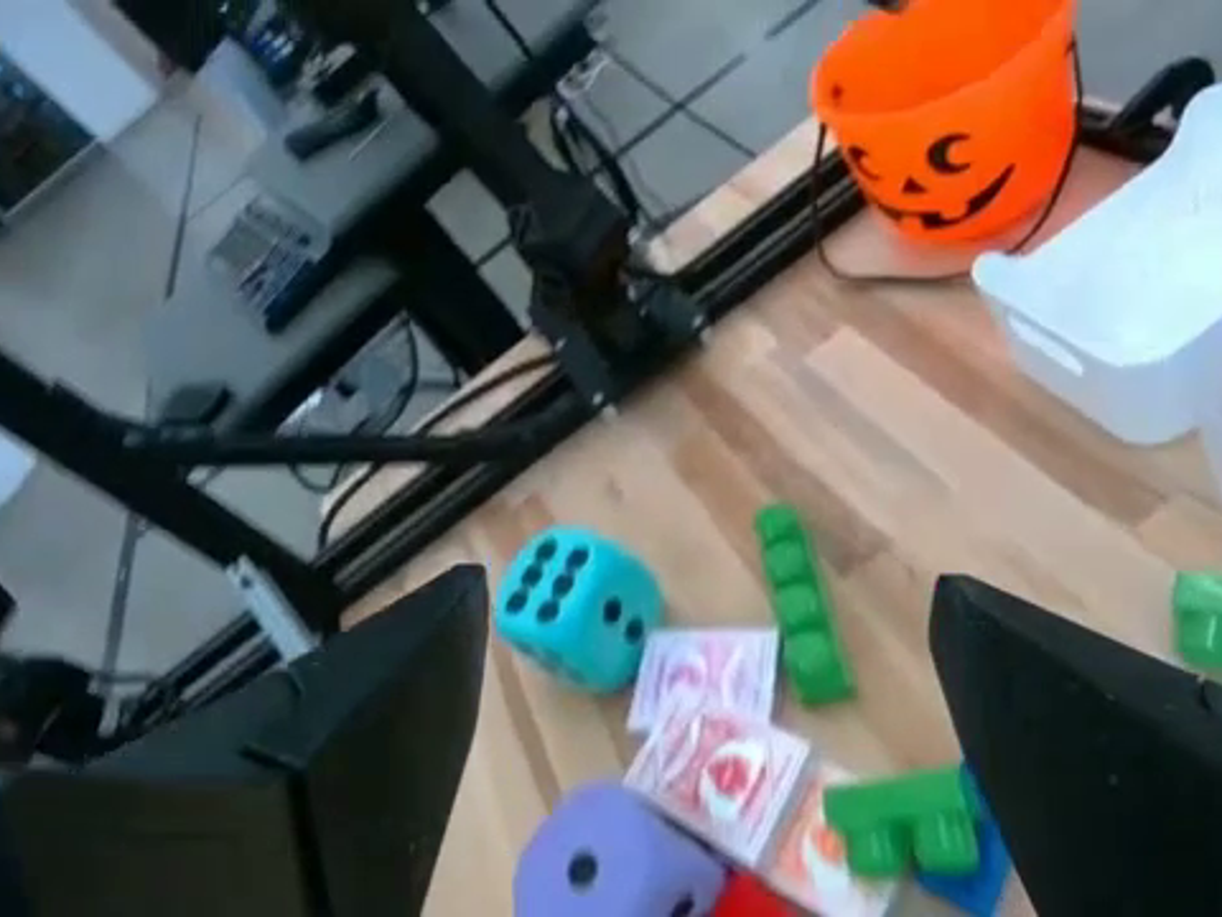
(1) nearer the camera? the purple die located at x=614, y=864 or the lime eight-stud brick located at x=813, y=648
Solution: The purple die.
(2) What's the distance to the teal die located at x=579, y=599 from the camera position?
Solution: 50.1 cm.
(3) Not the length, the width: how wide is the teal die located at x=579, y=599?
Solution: 9.9 cm.
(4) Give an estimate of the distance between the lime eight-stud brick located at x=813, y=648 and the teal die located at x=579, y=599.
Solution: 14.1 cm.
